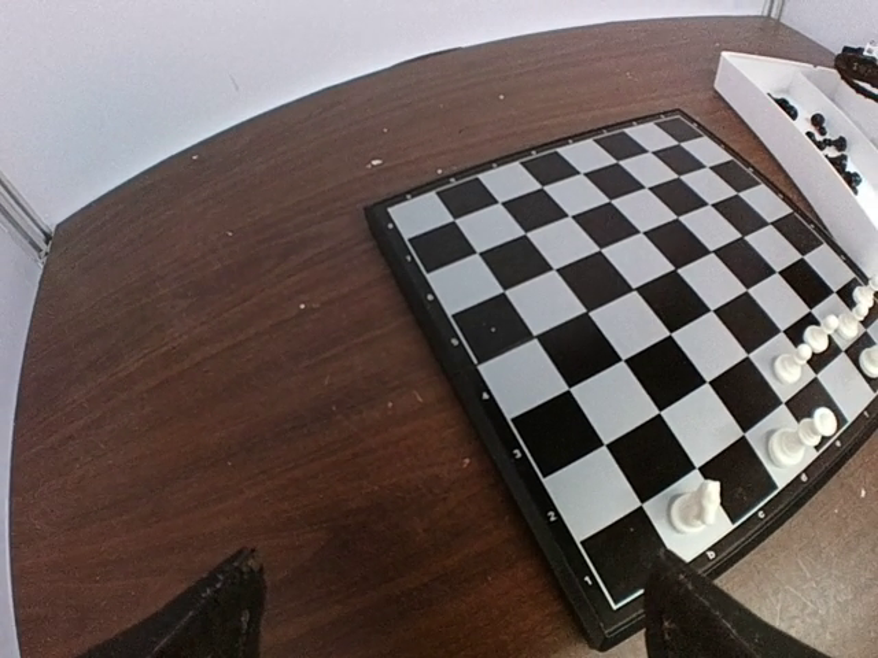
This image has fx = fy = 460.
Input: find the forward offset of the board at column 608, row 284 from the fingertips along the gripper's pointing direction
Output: Something like 16.8 centimetres.
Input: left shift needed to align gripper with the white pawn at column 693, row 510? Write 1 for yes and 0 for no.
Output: 0
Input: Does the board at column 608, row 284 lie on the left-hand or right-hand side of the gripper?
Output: Right, judging by the image.
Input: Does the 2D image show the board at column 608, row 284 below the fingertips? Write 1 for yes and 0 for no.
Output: 0.
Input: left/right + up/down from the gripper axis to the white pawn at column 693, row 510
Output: Move the gripper 9.6 centimetres to the right and 4.2 centimetres down.
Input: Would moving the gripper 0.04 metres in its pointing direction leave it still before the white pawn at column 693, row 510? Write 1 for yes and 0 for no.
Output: 1
